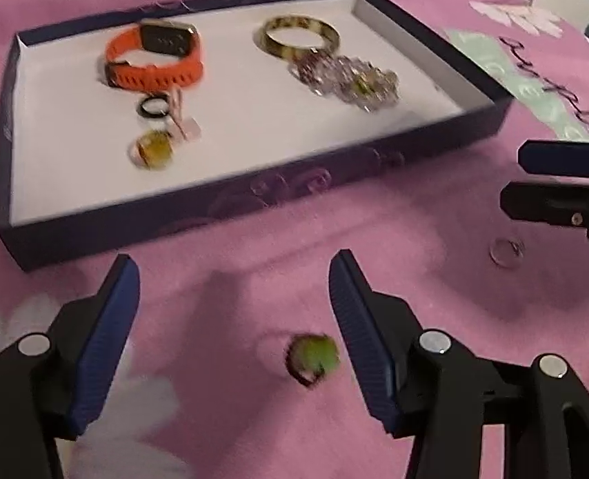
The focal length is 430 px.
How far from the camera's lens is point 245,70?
0.272 meters

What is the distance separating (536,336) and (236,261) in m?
0.148

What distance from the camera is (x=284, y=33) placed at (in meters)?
0.311

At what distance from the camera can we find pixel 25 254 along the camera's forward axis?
0.155 m

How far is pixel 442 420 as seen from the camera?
6.5 centimetres

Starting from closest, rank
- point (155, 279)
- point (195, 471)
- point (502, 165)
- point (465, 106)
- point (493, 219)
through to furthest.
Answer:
1. point (195, 471)
2. point (155, 279)
3. point (493, 219)
4. point (502, 165)
5. point (465, 106)

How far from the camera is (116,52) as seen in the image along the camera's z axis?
258 mm

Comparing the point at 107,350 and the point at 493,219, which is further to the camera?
the point at 493,219

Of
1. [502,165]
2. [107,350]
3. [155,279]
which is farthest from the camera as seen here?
[502,165]

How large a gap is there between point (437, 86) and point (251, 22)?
157mm

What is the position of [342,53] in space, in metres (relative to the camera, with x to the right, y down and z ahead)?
(0.040, -0.141, 0.304)

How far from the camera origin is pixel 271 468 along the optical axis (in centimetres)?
13.6

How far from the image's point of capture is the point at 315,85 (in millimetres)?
269

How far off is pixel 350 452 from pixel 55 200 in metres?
0.175

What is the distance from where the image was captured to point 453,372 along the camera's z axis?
7.6 cm

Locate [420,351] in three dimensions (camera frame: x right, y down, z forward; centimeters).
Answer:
(2.6, 2.4, 8.3)

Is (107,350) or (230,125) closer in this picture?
(107,350)

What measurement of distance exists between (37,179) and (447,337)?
203mm

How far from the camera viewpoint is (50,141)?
0.210 meters

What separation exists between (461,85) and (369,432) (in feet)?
0.798

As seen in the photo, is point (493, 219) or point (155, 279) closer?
point (155, 279)

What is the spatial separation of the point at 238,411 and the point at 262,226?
0.087 meters

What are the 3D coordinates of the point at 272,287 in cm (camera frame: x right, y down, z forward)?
(-0.9, 2.1, 18.1)
